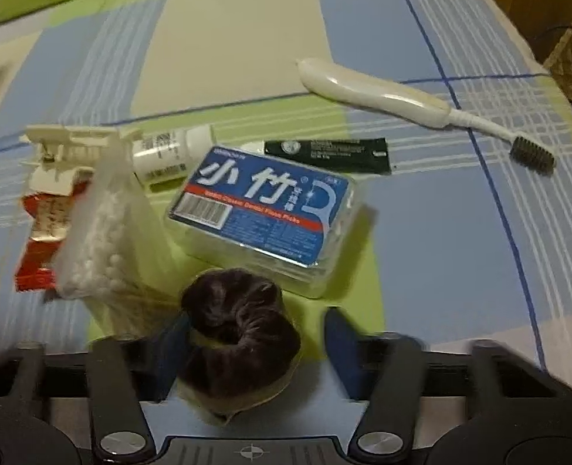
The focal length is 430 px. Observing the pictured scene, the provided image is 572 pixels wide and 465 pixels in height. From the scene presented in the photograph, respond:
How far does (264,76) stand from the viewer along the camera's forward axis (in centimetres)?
29.6

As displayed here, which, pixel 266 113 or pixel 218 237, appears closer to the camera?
pixel 218 237

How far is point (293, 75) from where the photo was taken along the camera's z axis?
0.293 meters

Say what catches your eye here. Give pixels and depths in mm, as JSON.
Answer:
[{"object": "small white bottle", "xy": [171, 152], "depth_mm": 237}, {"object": "red snack packet", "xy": [47, 228], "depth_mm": 215}, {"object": "white toothbrush", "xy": [399, 96], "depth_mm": 254}, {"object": "dark sachet", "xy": [326, 152], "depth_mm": 242}, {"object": "white clip", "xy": [65, 146], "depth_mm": 228}, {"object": "blue floss box", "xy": [270, 211], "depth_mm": 202}]

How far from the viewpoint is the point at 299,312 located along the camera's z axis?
0.206 m

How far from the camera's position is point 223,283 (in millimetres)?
181

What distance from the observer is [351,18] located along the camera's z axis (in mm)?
321

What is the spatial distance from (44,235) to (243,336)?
130 mm

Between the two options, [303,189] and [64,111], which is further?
[64,111]

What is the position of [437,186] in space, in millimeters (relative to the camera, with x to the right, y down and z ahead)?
(85, -25, 234)

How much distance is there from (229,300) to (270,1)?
286 millimetres

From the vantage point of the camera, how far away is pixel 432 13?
319 mm

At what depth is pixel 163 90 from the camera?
11.80 inches

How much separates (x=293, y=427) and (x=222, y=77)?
0.777 ft

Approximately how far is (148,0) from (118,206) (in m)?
0.314

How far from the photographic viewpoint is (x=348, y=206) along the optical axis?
20.6 centimetres

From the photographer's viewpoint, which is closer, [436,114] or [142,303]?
[142,303]

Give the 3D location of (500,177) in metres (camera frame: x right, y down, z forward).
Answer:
(0.126, -0.030, 0.232)
